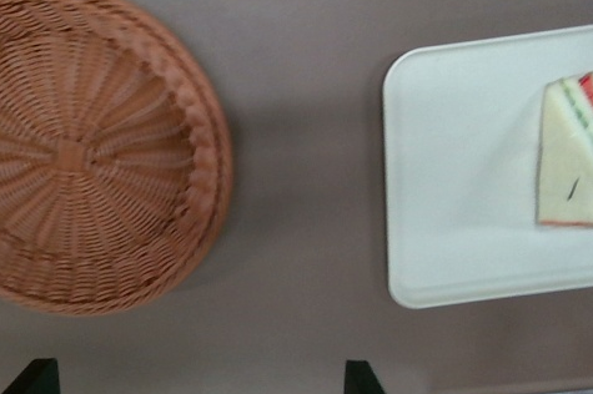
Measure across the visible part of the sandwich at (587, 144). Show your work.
Real size ≈ 14.6 cm
Opposite edges: (587, 72), (587, 226)
Apparent size = 226 − 72 = 154 px
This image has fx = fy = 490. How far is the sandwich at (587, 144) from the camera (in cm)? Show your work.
Distance from the camera = focal length × real size ÷ apparent size = 490 × 14.6 ÷ 154 = 46.5 cm
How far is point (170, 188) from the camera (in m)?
0.459
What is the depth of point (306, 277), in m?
0.511
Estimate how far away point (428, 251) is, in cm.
50.1
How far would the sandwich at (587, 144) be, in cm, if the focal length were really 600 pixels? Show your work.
Distance from the camera = focal length × real size ÷ apparent size = 600 × 14.6 ÷ 154 = 56.9 cm
